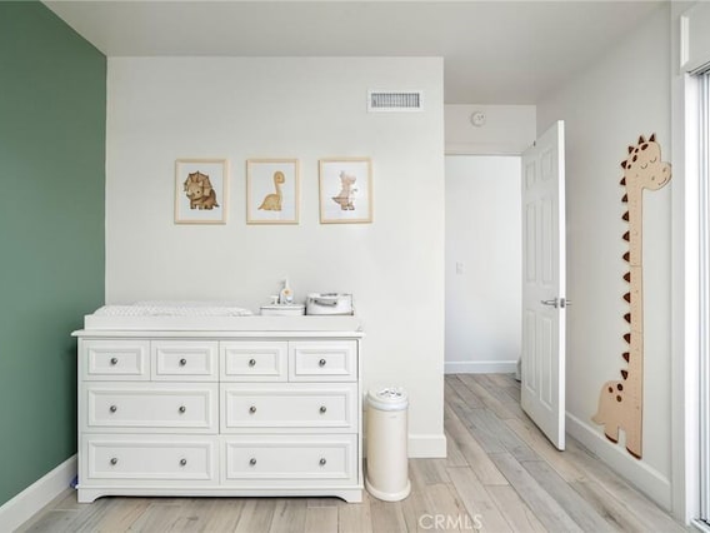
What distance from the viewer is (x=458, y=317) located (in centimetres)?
412

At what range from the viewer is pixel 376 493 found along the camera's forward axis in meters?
1.92

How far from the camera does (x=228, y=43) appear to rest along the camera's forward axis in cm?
222

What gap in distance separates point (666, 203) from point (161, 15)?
2877 millimetres

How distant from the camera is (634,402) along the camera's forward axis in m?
2.07

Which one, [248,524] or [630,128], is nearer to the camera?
[248,524]

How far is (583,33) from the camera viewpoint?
2.15m

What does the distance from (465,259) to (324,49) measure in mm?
2682

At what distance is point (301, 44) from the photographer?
223cm

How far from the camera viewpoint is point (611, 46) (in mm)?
2268

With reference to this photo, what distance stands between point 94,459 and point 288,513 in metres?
1.05

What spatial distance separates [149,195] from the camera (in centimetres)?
237

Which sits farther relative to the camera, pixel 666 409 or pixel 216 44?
pixel 216 44

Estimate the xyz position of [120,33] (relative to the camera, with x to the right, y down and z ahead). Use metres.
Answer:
(-1.38, -1.37, 2.13)

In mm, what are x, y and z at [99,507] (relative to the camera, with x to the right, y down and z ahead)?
(-1315, 1237, 1862)

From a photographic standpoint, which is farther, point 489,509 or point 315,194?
point 315,194

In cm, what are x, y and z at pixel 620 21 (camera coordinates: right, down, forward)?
(150, -138, 204)

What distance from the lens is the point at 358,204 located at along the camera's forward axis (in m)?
2.38

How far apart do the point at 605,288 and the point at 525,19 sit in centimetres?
169

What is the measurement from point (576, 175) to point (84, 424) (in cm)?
345

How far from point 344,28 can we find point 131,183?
5.41ft
